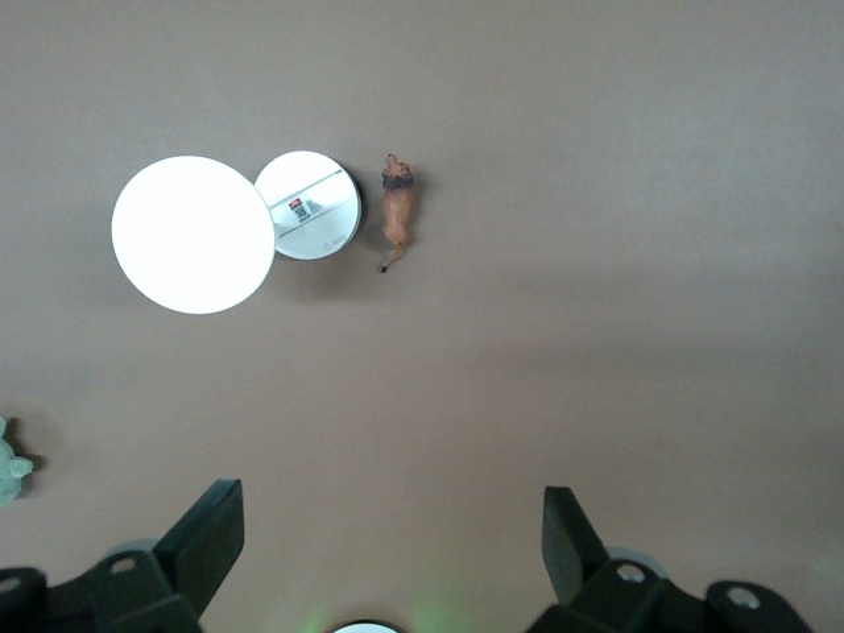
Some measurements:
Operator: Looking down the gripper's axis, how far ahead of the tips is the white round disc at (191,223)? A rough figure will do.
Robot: 23 cm
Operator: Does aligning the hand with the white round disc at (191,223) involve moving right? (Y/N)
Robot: N
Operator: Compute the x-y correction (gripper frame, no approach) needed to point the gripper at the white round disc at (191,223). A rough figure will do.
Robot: left 17 cm, up 12 cm
